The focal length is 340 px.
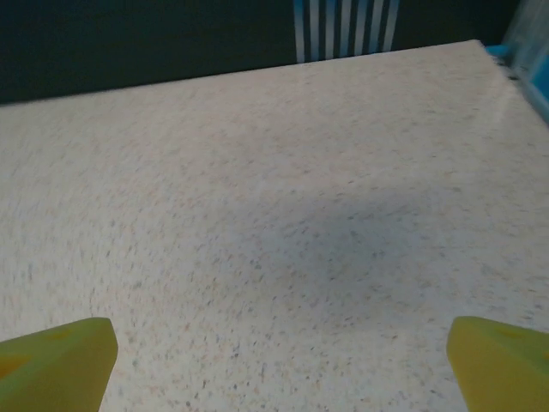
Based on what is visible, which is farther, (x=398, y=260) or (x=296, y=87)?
(x=296, y=87)

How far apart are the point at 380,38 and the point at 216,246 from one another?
0.330 metres

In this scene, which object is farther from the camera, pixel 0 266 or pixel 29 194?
pixel 29 194

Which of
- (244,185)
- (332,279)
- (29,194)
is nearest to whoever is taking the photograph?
(332,279)

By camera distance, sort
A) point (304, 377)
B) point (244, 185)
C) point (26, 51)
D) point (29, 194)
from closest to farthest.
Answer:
point (304, 377) < point (244, 185) < point (29, 194) < point (26, 51)

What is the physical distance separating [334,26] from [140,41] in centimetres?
23.3

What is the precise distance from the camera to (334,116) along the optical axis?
368 mm

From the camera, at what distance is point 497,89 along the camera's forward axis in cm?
36.4

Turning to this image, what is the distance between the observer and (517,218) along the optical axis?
0.901ft

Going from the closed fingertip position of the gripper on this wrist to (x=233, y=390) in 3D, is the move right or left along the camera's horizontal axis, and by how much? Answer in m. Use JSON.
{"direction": "left", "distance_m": 0.030}

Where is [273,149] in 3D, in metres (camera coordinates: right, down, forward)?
(-0.003, -0.062, 0.349)

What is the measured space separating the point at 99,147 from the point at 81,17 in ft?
0.477

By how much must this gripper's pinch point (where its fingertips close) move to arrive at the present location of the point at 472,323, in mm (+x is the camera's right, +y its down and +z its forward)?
(48, -6, -9)

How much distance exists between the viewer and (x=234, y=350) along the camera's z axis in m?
0.240

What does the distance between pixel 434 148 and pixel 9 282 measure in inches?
16.12

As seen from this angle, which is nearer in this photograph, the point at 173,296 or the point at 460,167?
the point at 173,296

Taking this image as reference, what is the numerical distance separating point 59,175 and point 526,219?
0.452m

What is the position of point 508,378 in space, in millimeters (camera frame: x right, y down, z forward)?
(49, 36, 70)

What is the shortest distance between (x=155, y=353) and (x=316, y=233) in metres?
0.155

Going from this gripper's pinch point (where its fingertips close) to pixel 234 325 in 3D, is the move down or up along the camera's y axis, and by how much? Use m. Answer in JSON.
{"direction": "down", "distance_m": 0.052}

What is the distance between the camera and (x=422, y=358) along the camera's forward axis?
224mm

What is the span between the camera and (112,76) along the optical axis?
1.419 ft

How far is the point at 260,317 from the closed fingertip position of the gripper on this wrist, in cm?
16.6

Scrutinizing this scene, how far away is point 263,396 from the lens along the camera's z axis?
0.727ft

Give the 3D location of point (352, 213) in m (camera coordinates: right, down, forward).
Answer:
(0.067, 0.003, 0.295)

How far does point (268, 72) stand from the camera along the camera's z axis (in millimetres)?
427

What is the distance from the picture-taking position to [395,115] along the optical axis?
358mm
